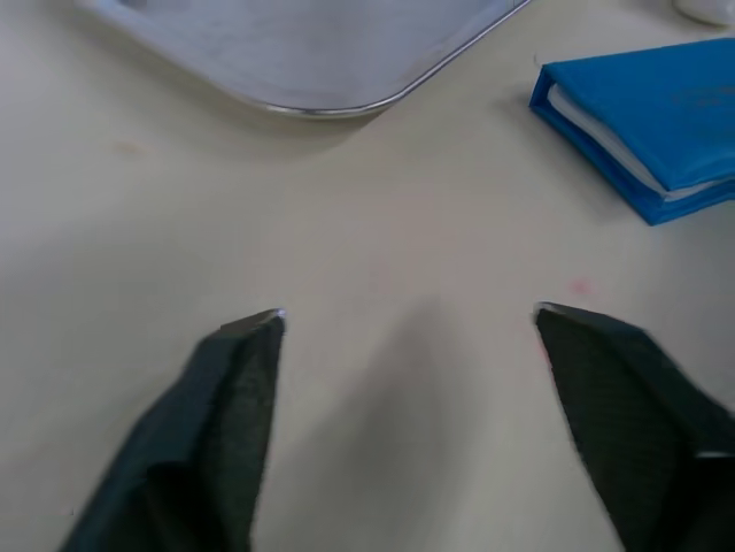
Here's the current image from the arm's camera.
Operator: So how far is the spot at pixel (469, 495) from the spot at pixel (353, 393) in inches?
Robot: approximately 1.5 inches
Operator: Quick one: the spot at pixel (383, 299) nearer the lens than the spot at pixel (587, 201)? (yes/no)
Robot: yes
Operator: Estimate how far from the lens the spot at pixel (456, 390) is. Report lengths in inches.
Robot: approximately 5.0 inches
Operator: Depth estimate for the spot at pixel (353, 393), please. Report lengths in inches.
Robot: approximately 4.9 inches
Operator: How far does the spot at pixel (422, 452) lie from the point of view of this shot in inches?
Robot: approximately 4.6 inches
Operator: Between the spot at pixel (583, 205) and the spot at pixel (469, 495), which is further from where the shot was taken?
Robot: the spot at pixel (583, 205)
